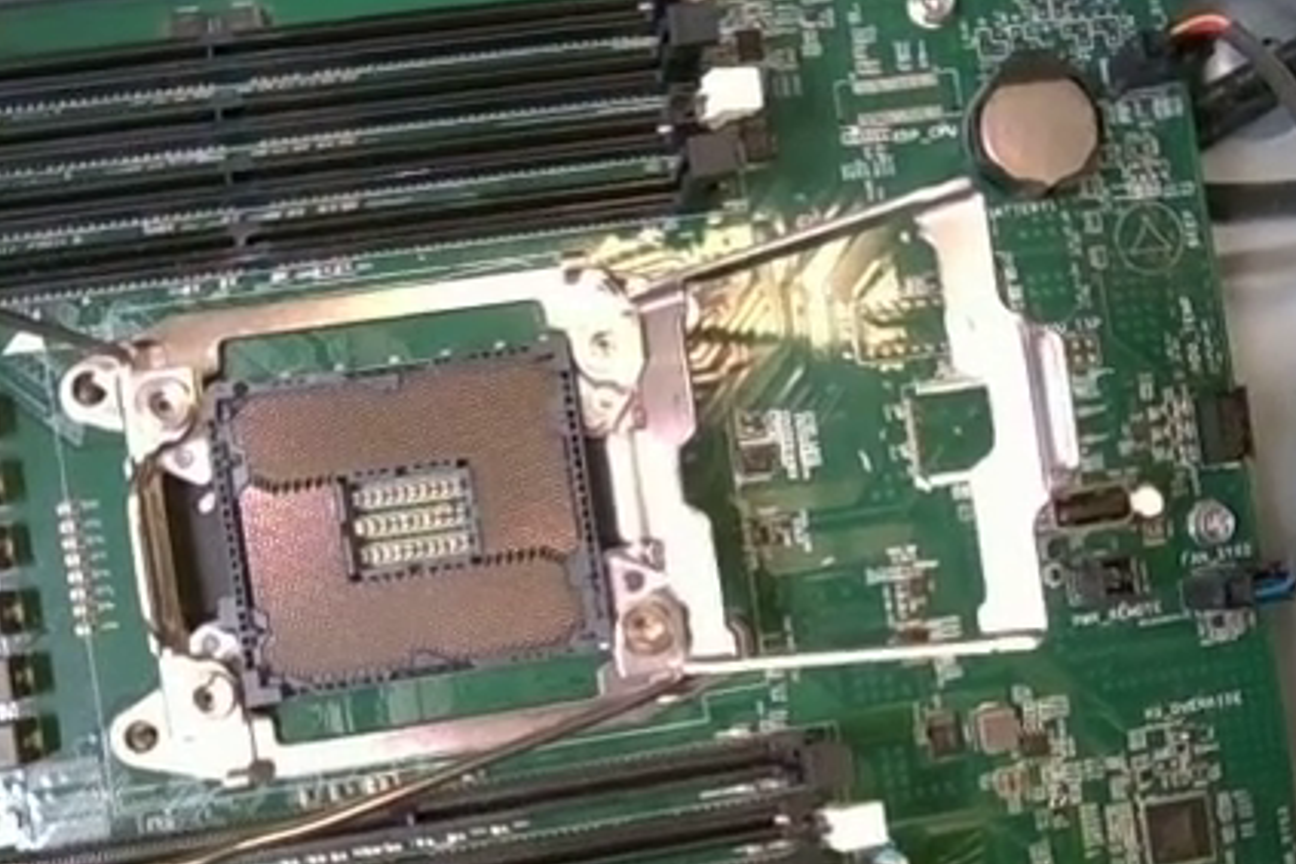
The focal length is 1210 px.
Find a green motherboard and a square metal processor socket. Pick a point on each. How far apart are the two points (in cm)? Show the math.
Green motherboard: at (277, 562), depth ≈ 19.5 cm
Square metal processor socket: at (409, 510), depth ≈ 19.8 cm
Offset in the image plane ≈ 2.2 cm
Depth offset = 19.8 - 19.5 = 0.3 cm
Distance = sqrt(offset in the image plane^2 + depth offset^2) = sqrt(2.2^2 + 0.3^2) = 2.2 cm
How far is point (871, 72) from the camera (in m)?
0.206
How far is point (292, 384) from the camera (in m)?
0.196
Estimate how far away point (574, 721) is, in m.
0.184
